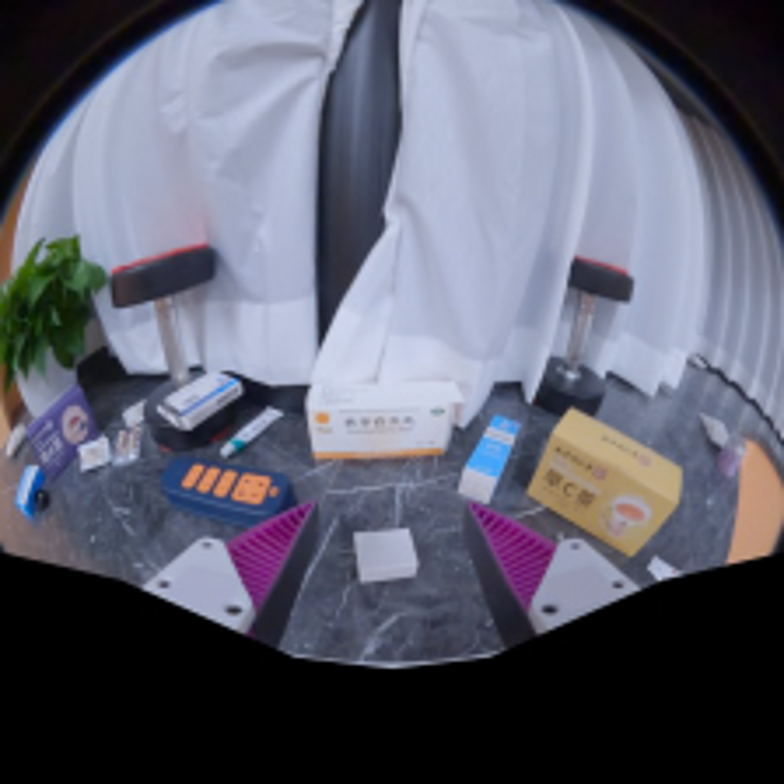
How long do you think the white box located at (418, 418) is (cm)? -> 17.1
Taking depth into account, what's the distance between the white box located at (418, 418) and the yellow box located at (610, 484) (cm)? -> 23.2
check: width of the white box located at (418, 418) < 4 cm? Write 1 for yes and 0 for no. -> 0
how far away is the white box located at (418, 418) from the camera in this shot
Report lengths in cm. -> 35.9
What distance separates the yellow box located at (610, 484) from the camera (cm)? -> 23.6
